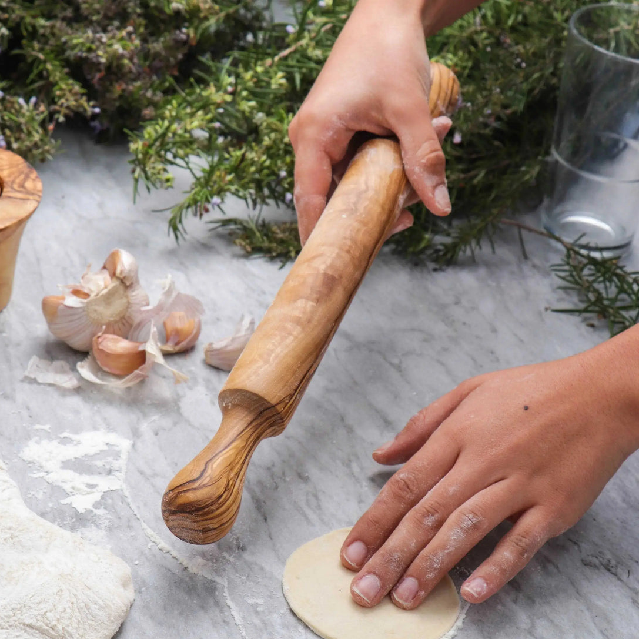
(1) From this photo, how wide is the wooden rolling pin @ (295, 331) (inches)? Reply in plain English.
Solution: To fit around the wooden rolling pin @ (295, 331), the fingers should spread 1.5 inches.
